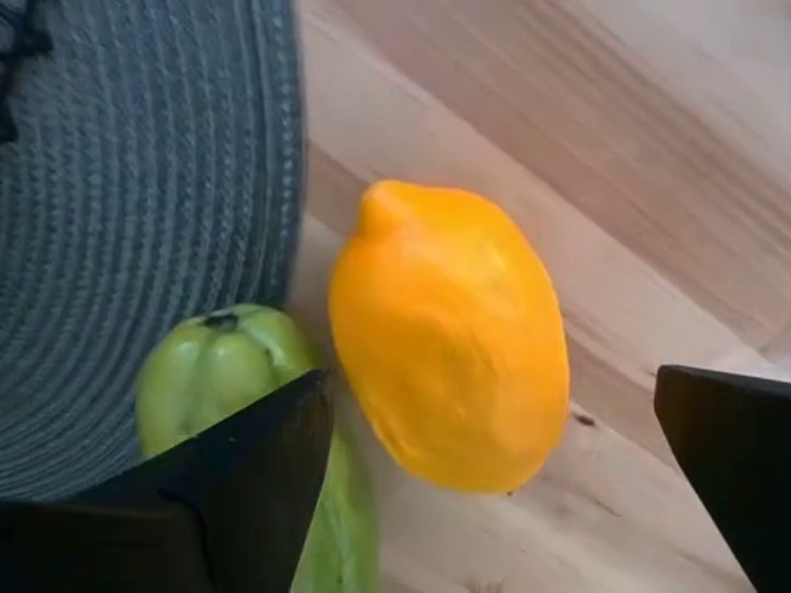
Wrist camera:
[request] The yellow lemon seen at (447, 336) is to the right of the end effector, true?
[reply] No
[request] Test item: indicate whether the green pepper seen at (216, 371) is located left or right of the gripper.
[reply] Left
